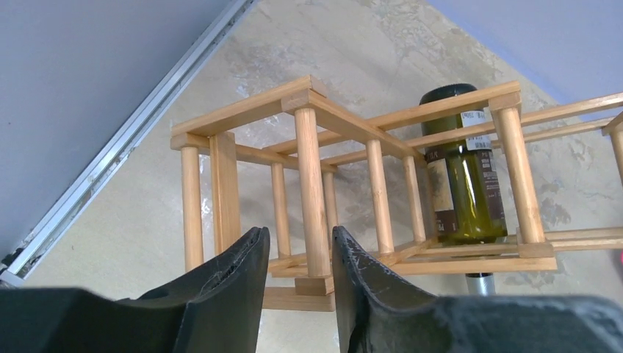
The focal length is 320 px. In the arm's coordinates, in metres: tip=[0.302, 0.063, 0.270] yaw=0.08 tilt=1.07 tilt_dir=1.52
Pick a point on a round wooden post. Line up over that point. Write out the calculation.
Round wooden post: pixel (314, 222)
Going straight down, the gripper lands at: (258, 244)
Error right in the picture ≈ 0.013 m
Error up in the picture ≈ 0.008 m
Picture right, in the arm's axes = (cos(yaw), sin(yaw)) = (cos(0.08), sin(0.08)) = (0.997, 0.080)
Picture up, in the arm's axes = (-sin(yaw), cos(yaw)) = (-0.080, 0.997)
Move = error right × picture right + error up × picture up = 0.013 × (0.997, 0.080) + 0.008 × (-0.080, 0.997) = (0.012, 0.009) m
Goal = tip + move = (0.302, 0.063) + (0.012, 0.009) = (0.314, 0.072) m
Distance to move = √(0.012² + 0.009²) = 0.015 m
Lined up to begin with (within 0.02 m)? 0.015 < 0.02, so yes
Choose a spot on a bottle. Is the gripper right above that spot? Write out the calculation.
Bottle: pixel (461, 165)
Going straight down, the gripper lands at: (258, 244)
Error right in the picture ≈ 0.215 m
Error up in the picture ≈ 0.088 m
Picture right, in the arm's axes = (cos(yaw), sin(yaw)) = (cos(0.08), sin(0.08)) = (0.997, 0.080)
Picture up, in the arm's axes = (-sin(yaw), cos(yaw)) = (-0.080, 0.997)
Move = error right × picture right + error up × picture up = 0.215 × (0.997, 0.080) + 0.088 × (-0.080, 0.997) = (0.207, 0.105) m
Goal = tip + move = (0.302, 0.063) + (0.207, 0.105) = (0.509, 0.168) m
Distance to move = √(0.207² + 0.105²) = 0.232 m
Lined up (within 0.02 m)? 0.232 ≥ 0.02, so no
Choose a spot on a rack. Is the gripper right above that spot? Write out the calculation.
Rack: pixel (202, 136)
Going straight down, the gripper lands at: (258, 244)
Error right in the picture ≈ -0.058 m
Error up in the picture ≈ 0.077 m
Picture right, in the arm's axes = (cos(yaw), sin(yaw)) = (cos(0.08), sin(0.08)) = (0.997, 0.080)
Picture up, in the arm's axes = (-sin(yaw), cos(yaw)) = (-0.080, 0.997)
Move = error right × picture right + error up × picture up = -0.058 × (0.997, 0.080) + 0.077 × (-0.080, 0.997) = (-0.064, 0.072) m
Goal = tip + move = (0.302, 0.063) + (-0.064, 0.072) = (0.238, 0.135) m
Distance to move = √((-0.064)² + 0.072²) = 0.096 m
Lined up (within 0.02 m)? 0.096 ≥ 0.02, so no
